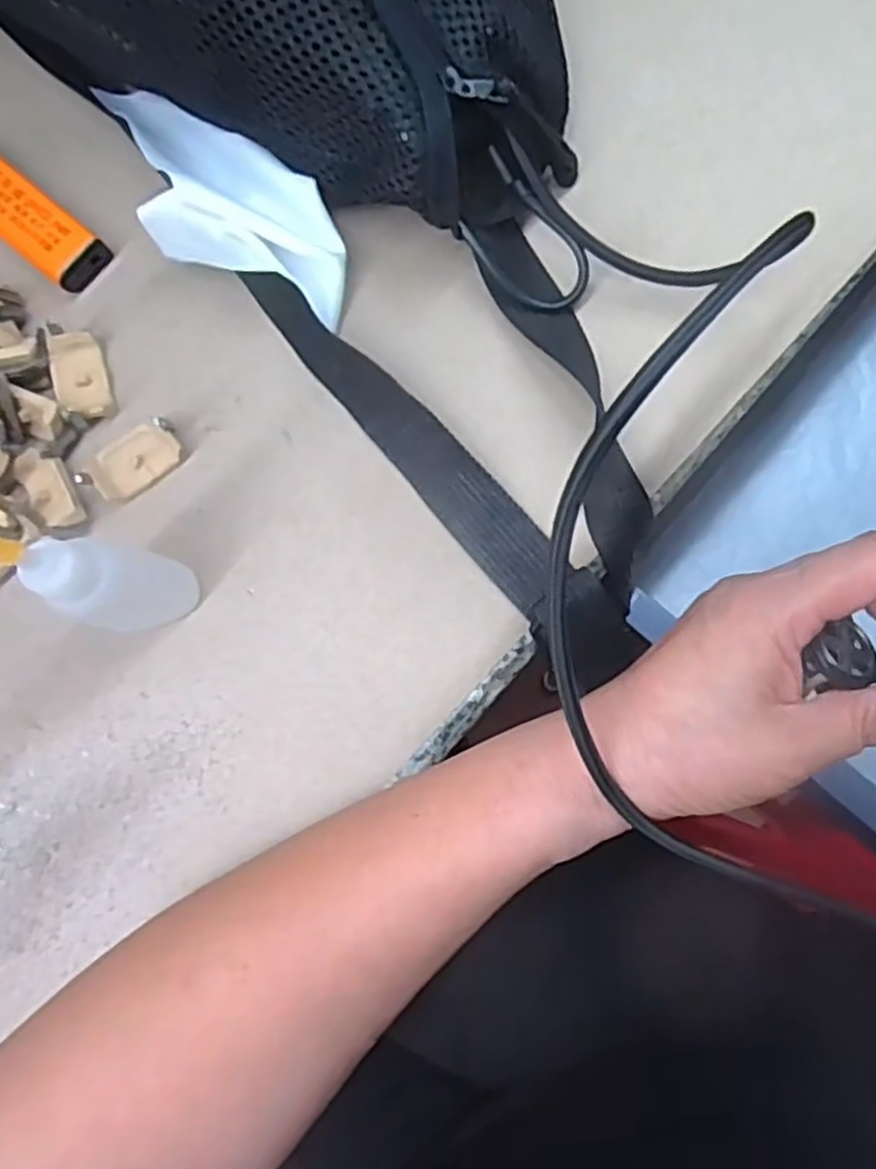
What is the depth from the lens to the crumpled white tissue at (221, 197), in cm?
28.6
